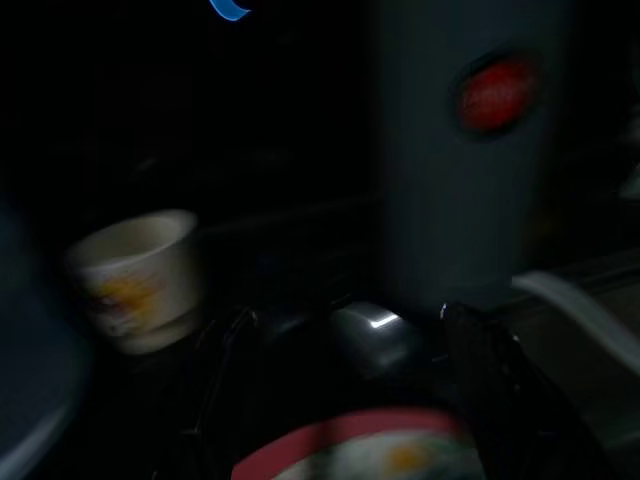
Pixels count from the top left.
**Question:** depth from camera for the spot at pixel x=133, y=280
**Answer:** It's roughly 27.8 centimetres from the lens.

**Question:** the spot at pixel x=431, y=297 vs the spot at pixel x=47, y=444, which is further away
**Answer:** The spot at pixel x=431, y=297, it's more distant.

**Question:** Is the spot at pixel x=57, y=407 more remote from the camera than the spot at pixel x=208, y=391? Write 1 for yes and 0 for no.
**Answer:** 1

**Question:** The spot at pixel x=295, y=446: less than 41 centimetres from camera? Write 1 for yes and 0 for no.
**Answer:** 1

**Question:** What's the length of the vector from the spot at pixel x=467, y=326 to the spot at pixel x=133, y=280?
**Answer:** Somewhere around 24.5 centimetres.

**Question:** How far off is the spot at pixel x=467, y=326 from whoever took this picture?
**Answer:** Estimated at 9.5 centimetres.

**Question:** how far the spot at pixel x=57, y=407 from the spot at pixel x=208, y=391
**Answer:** Estimated: 22.4 centimetres.

